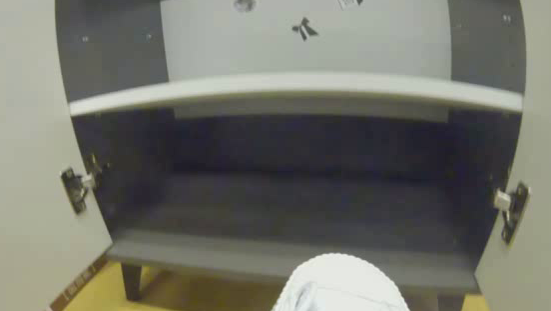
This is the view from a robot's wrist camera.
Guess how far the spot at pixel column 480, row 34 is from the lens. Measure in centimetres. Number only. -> 32.6
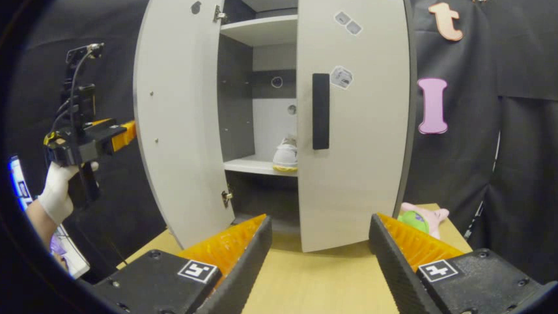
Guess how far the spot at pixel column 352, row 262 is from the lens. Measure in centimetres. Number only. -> 54.9
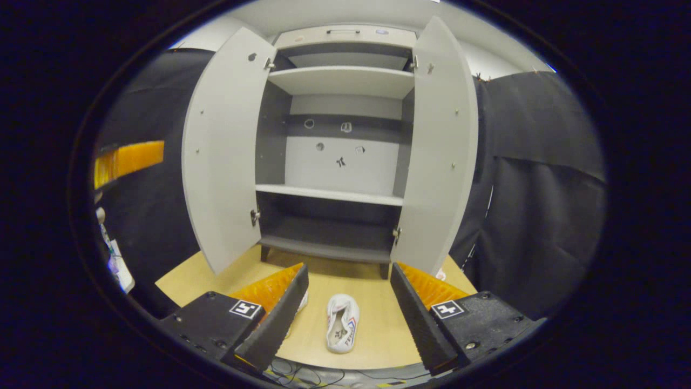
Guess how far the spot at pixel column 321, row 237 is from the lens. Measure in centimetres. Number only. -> 61.1
